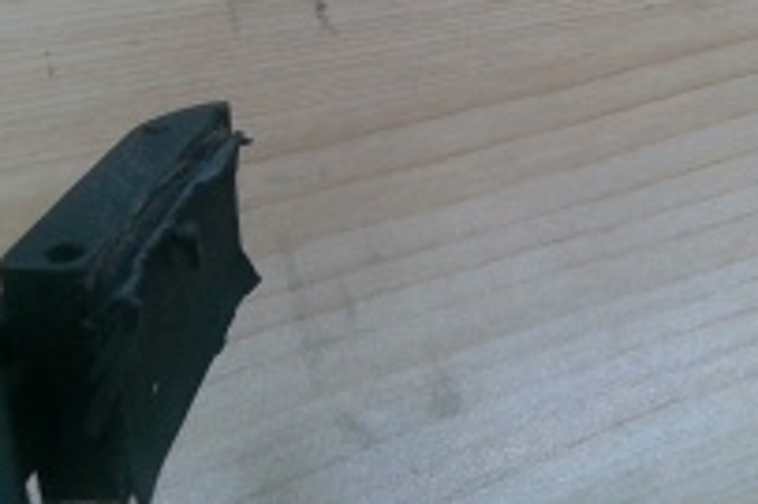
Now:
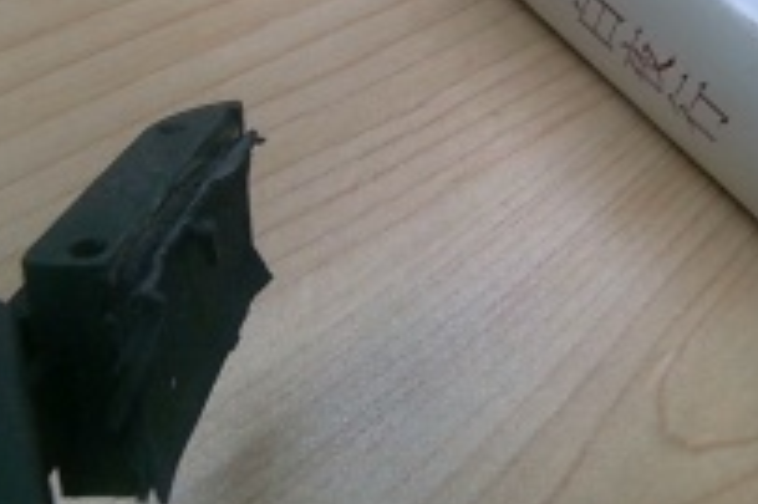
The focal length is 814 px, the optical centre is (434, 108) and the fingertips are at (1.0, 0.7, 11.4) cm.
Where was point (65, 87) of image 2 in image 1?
[741, 94]
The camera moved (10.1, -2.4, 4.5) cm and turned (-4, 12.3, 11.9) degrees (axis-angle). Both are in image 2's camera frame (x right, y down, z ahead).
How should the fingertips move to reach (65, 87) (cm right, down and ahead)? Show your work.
In image 1: (741, 94)
Lens distortion: small
With the camera's turn undone = (741, 94) rotated by (4, -12.3, -11.9) degrees = (541, -3)
Disparity in x = 541 - 65 = 476 px
Pixels from centre = 541 - 434 = 107 px
Depth = (focal length × move right - pixels from centre × move ahead) / disparity = (814 × 10.1 - 107 × 4.5) / 476 = (8221.4 - 481.5) / 476 = 7739.9 / 476 = 16.3 cm
Right of the camera = (x - centre x) × depth / focal length = (65 - 434) × 16.3 / 814 = -7.4 cm
Down from the camera = (y - centre y) × depth / focal length = (87 - 108) × 16.3 / 814 = -0.4 cm
From the fingertips = (right, down, depth) - fingertips = (-7.4, -0.4, 16.3) - (1.0, 0.7, 11.4) = (-8.4, -1.1, 4.9) cm
If I closed now, would that point be between the fingertips? no
